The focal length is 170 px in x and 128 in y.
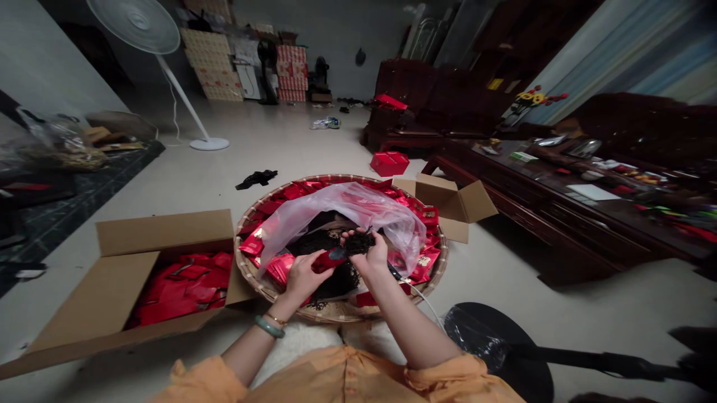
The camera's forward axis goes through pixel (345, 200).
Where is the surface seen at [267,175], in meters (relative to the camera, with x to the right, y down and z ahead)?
(-0.631, -0.272, 1.407)

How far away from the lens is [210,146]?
6.082 ft

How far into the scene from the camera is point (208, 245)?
77.8cm

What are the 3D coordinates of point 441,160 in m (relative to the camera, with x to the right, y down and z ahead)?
(0.843, -0.478, 1.549)

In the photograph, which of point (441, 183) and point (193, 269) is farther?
point (441, 183)

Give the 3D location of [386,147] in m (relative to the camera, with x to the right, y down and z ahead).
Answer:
(0.429, -0.758, 1.863)

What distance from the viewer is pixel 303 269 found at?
376 mm

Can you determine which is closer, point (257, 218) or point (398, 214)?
point (398, 214)

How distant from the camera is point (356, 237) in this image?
383 millimetres

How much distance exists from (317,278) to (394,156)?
1.696m

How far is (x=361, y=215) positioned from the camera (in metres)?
0.501

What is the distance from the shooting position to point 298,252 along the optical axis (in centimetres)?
53.4

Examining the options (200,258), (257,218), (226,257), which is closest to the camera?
(257,218)

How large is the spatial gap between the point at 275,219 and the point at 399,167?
4.958 feet

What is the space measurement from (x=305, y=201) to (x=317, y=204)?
37 millimetres

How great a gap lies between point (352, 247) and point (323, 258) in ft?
0.339

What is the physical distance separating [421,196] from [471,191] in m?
0.622

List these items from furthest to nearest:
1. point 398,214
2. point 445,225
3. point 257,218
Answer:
point 445,225 → point 257,218 → point 398,214

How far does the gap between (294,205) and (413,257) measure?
38.4 centimetres

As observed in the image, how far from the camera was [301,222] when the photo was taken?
444mm

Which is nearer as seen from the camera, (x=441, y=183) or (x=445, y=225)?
(x=445, y=225)

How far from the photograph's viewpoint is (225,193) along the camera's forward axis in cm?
131.2

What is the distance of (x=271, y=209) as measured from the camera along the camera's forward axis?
0.601 meters
